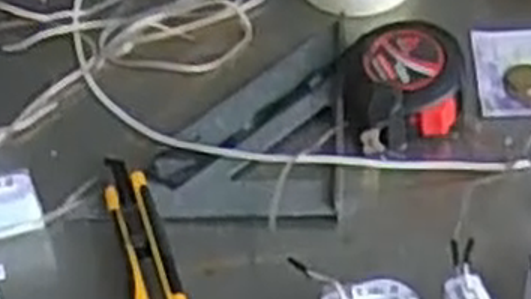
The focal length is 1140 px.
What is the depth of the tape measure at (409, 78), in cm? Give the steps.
Edge pixels: (400, 20), (400, 149)
True span: about 8.7 cm
Span in pixels = 149 - 20 = 129 px
Distance from the camera = focal length * true span / span in pixels = 1140 * 8.7 / 129 = 76.9 cm
